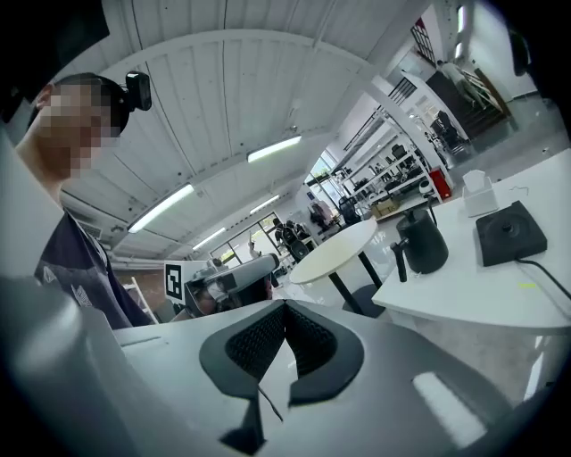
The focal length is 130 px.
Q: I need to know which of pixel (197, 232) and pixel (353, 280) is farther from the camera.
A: pixel (197, 232)
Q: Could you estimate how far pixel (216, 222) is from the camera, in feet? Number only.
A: 12.0
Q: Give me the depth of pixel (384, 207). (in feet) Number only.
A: 8.2
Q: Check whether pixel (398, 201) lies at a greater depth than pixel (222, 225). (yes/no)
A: No
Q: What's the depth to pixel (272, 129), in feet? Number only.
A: 7.0
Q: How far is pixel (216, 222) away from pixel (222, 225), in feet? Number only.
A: 1.4
